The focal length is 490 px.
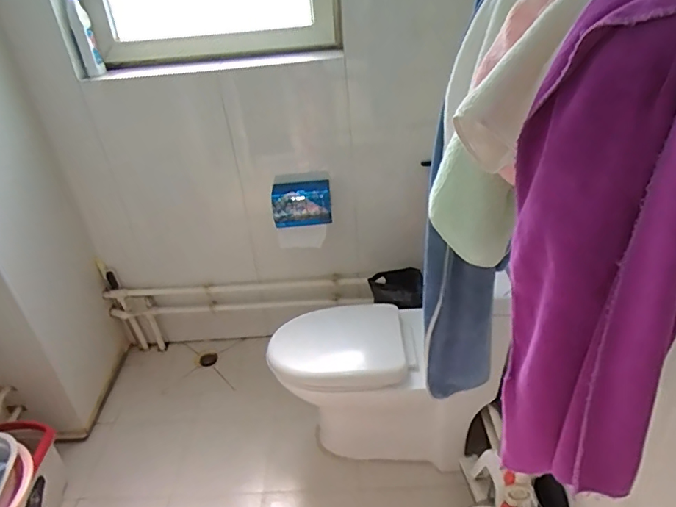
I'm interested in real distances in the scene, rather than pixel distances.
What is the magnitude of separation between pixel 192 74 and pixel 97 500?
1.381m

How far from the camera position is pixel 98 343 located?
2041 mm

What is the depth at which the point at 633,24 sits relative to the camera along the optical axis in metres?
0.327

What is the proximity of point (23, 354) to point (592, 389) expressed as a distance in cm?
179.6

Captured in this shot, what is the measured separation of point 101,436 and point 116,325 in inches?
18.54

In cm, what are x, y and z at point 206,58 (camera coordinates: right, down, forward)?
(-41.0, -60.9, 152.0)

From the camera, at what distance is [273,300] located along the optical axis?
1.860m

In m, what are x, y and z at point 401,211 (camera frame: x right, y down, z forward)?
(0.252, -0.168, 1.961)

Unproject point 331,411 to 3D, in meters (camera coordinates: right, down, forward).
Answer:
(-0.019, 0.467, 1.447)

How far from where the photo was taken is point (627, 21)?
1.078ft

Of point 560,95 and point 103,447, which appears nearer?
point 560,95

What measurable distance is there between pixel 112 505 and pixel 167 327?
691mm

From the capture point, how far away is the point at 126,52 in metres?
1.534

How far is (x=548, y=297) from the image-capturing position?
433mm

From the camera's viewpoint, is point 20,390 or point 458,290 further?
point 20,390

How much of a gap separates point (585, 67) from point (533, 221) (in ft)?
0.406

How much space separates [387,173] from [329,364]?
2.803ft

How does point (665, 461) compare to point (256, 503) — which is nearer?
point (665, 461)

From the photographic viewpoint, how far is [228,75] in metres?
1.637

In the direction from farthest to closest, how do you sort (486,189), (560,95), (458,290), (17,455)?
1. (17,455)
2. (458,290)
3. (486,189)
4. (560,95)

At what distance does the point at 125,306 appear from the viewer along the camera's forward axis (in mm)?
1909

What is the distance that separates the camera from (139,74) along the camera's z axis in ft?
5.118

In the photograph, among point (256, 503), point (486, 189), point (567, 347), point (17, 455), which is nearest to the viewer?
point (567, 347)
